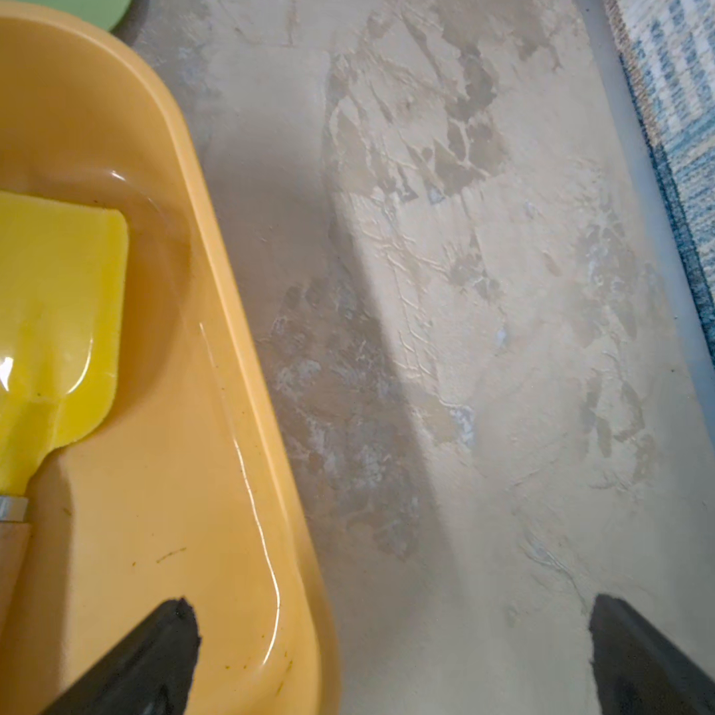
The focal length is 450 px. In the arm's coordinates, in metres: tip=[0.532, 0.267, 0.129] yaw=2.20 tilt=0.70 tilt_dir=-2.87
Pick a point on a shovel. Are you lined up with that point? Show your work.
Shovel: pixel (16, 282)
Where the gripper would land, going straight down: (321, 542)
Offset right in the picture ≈ -0.118 m
Offset up in the picture ≈ 0.092 m
Picture right, in the arm's axes = (cos(yaw), sin(yaw)) = (cos(2.20), sin(2.20)) = (-0.589, 0.808)
Picture up, in the arm's axes = (-sin(yaw), cos(yaw)) = (-0.808, -0.589)
Move = offset right * picture right + offset up * picture up = -0.118 * (-0.589, 0.808) + 0.092 * (-0.808, -0.589) = (-0.005, -0.150) m
Target = tip + move = (0.532, 0.267) + (-0.005, -0.150) = (0.527, 0.117) m
Length of the move = sqrt((-0.005)^2 + (-0.150)^2) = 0.150 m
Lined up (within 0.02 m)? 0.150 >= 0.02, so no
